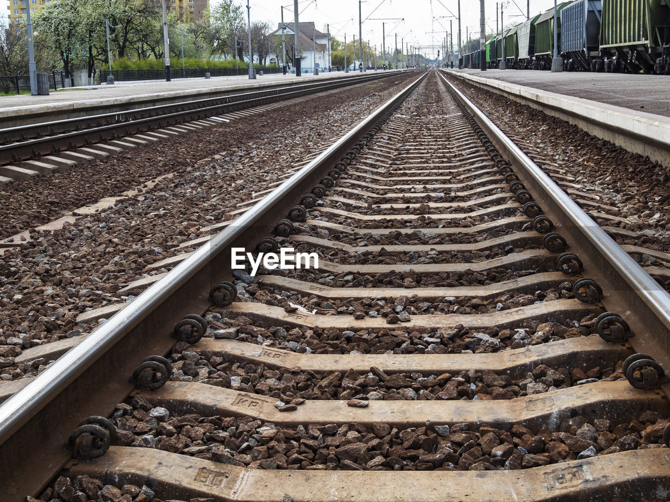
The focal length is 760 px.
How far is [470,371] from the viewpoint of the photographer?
2808mm

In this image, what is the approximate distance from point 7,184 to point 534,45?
4309 centimetres

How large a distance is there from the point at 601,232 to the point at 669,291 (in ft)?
1.69

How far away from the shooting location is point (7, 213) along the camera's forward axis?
6613mm

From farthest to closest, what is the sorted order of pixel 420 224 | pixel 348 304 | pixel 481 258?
pixel 420 224
pixel 481 258
pixel 348 304

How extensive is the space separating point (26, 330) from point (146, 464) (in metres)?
1.69

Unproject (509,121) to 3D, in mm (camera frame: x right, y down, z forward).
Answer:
(3323, -2465, 14529)

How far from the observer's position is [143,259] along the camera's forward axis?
4.78m

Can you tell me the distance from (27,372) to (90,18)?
77.5 m

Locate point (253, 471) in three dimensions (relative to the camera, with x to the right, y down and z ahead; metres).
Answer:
(-0.23, 0.64, 2.18)

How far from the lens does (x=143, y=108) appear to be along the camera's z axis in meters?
16.5

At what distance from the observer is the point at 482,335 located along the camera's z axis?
10.3ft

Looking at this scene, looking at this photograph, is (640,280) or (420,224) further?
(420,224)

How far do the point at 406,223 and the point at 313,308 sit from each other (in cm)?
199

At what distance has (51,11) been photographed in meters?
76.3

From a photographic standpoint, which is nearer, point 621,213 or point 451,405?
point 451,405

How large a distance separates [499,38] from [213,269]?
63.3m

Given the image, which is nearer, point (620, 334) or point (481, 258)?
point (620, 334)

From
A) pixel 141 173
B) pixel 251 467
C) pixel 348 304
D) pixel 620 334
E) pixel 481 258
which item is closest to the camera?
pixel 251 467

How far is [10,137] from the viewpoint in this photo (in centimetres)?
1088

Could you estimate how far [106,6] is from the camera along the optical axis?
2987 inches

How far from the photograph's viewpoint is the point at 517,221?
5.11 m

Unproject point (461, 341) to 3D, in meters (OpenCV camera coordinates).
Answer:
(0.52, 0.38, 3.15)
